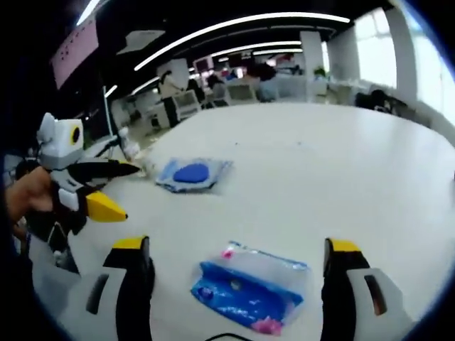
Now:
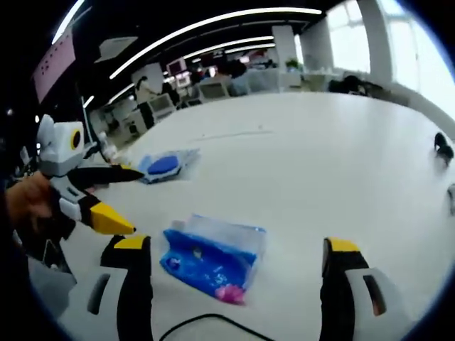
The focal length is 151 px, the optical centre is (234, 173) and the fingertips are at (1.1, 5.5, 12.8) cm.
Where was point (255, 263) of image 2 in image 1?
[301, 303]
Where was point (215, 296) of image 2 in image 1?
[250, 327]
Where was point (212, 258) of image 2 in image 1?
[251, 291]
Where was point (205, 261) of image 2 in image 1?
[243, 294]
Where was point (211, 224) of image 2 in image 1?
[251, 257]
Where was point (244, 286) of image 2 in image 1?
[283, 320]
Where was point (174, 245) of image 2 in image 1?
[208, 275]
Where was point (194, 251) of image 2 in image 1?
[231, 282]
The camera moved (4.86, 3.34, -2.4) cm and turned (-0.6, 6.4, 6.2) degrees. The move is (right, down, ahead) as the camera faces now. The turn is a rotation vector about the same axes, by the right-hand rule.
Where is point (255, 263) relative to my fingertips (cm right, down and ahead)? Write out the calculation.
Same point in image 1: (301, 303)
Lens distortion: too large to triangulate
Depth by eye ≈ 13.6 cm
Right of the camera ≈ 2.2 cm
Down from the camera ≈ 9.4 cm
From the fingertips = (right, down, depth) - fingertips = (2.2, 9.4, 13.6) - (1.1, 5.5, 12.8) = (1.1, 3.9, 0.8) cm
Is that point where the fingertips would close? no
